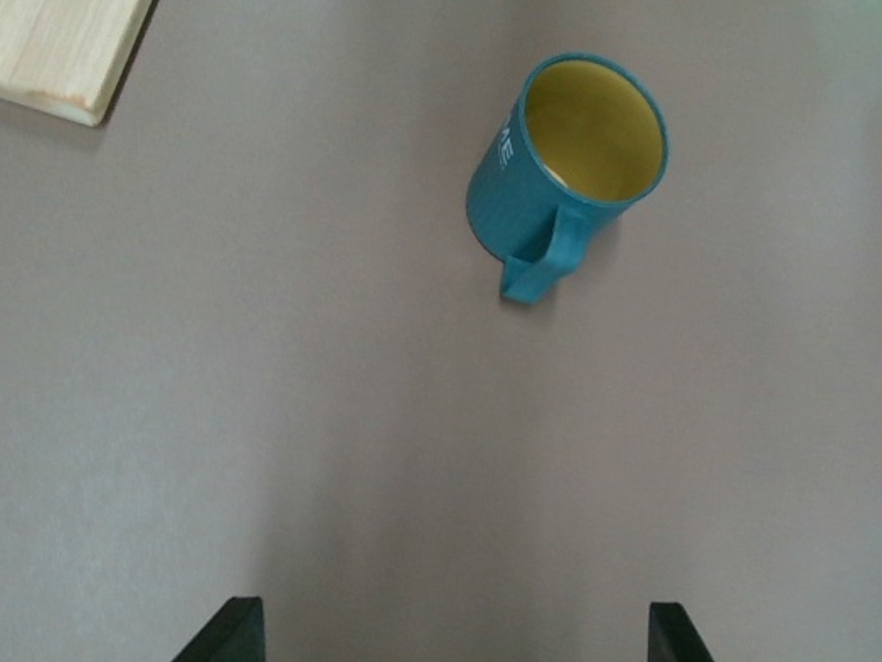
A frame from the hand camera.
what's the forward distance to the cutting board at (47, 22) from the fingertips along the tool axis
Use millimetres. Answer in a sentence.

Depth-wise, along the approach, the cutting board at (47, 22) lies in front of the fingers by 164mm.

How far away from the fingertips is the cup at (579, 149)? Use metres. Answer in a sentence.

From the fingertips, the distance to the cup at (579, 149) comes to 0.258m.

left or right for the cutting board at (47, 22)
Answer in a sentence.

To grasp the cutting board at (47, 22), the jaws have to slide left.

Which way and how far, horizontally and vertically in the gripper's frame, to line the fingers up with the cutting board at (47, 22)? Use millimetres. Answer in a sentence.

In the gripper frame, pointing the fingers straight at the cutting board at (47, 22) calls for a shift of 206mm to the left and 212mm up.

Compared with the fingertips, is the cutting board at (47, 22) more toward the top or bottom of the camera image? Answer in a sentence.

The cutting board at (47, 22) is nearer the top of the camera image than the fingertips.

